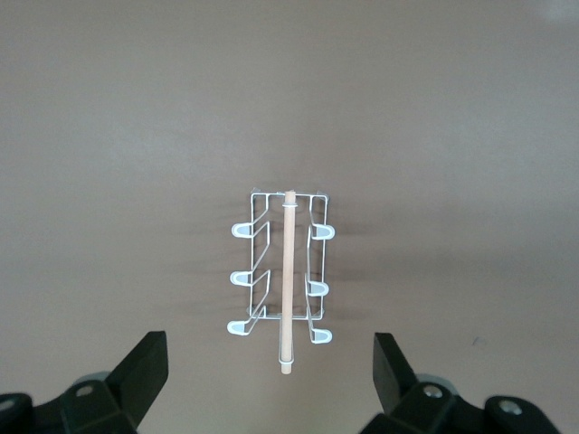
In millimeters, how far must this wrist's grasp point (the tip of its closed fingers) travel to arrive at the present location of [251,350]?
535

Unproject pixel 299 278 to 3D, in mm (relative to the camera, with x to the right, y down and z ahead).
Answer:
(14, 106, 644)

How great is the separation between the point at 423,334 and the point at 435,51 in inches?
20.00

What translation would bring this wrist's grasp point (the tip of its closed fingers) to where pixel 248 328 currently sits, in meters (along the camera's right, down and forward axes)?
(-0.055, 0.097, 0.352)

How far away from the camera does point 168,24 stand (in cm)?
58.3

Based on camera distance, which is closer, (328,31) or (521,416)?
(521,416)

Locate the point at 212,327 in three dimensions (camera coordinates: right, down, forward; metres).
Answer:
(-0.150, 0.200, 0.655)

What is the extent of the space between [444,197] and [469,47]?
0.257 metres

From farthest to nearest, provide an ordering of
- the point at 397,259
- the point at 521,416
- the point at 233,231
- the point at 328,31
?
the point at 397,259
the point at 328,31
the point at 233,231
the point at 521,416

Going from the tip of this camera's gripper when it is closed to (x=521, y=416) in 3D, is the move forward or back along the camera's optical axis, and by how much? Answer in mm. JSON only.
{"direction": "back", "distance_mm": 71}

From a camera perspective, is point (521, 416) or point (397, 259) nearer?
point (521, 416)

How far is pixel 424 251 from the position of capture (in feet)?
2.094

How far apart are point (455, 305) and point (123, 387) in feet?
2.151

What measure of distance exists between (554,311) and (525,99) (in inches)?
15.61

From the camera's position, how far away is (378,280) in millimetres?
645

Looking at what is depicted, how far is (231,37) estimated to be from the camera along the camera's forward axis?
0.586 meters

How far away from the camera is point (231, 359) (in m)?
0.665

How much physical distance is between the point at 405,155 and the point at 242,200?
29.7 centimetres

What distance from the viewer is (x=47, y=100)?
59.7 cm

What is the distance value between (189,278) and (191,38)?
0.418m

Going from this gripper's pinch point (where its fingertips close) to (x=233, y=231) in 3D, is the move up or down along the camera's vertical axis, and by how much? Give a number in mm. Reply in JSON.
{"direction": "up", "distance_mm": 47}

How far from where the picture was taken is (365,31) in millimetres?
586

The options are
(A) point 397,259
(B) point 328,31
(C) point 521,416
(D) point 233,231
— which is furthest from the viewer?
(A) point 397,259

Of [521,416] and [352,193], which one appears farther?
[352,193]

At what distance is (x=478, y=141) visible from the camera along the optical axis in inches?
24.08

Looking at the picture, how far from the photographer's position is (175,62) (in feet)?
1.939

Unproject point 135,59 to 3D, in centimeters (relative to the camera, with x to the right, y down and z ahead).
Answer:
(-26.6, -27.4, 58.9)
